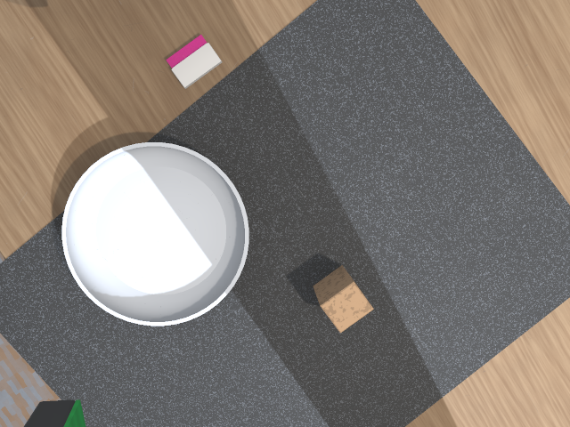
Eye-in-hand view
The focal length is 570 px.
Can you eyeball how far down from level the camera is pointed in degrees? 84
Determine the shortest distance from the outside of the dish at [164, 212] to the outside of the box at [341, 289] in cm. 6.1
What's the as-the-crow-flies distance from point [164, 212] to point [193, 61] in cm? 12.2
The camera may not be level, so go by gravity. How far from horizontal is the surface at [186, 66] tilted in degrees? 1
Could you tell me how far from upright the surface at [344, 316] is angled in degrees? 90
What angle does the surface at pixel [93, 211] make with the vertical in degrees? 59
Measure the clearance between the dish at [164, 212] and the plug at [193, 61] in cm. 4.8
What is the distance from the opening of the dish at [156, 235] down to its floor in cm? 2.3
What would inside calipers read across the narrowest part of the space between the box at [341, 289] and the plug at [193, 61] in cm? 19.1
